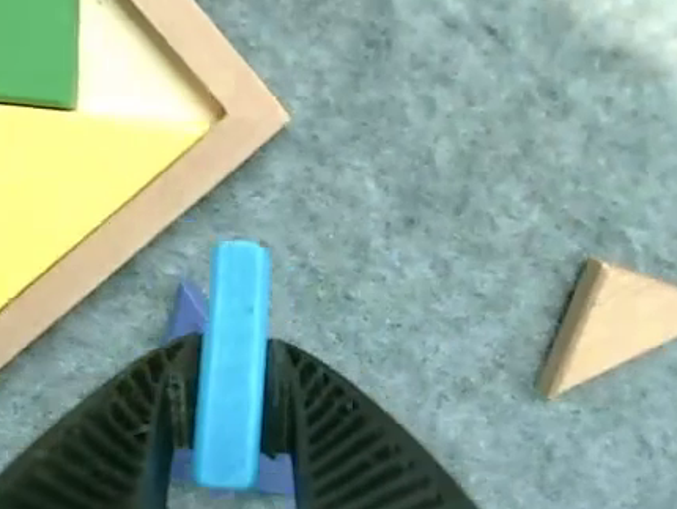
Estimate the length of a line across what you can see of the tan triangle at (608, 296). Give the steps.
Physical size: about 2.5 cm
Edges: (590, 259), (638, 357)
Apparent size = sqrt((638 - 590)^2 + (357 - 259)^2) = 109 px
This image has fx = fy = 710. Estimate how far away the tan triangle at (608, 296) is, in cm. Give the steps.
Depth = focal length * physical size / apparent size = 710 * 2.5 / 109 = 16.3 cm
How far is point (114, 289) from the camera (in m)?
0.170
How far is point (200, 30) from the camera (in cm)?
15.0
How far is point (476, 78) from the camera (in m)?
0.162
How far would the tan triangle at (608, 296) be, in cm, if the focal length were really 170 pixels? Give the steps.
Depth = focal length * physical size / apparent size = 170 * 2.5 / 109 = 3.9 cm
